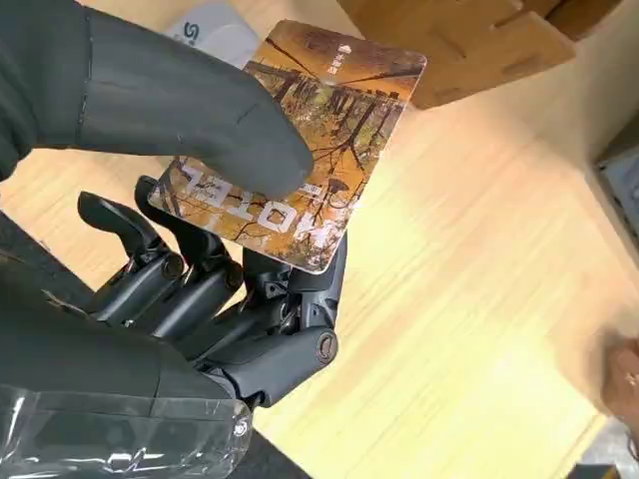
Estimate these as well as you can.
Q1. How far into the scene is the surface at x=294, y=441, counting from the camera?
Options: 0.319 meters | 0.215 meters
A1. 0.319 meters

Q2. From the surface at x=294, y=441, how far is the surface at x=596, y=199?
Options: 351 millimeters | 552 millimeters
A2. 351 millimeters

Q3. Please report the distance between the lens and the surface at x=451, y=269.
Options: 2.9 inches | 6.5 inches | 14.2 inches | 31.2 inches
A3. 14.2 inches

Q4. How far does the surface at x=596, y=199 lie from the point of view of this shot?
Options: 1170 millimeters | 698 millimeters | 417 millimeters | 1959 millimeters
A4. 417 millimeters

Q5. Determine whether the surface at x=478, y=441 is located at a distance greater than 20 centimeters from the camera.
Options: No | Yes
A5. Yes

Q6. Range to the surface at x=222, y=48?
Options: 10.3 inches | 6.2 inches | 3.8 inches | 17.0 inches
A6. 10.3 inches

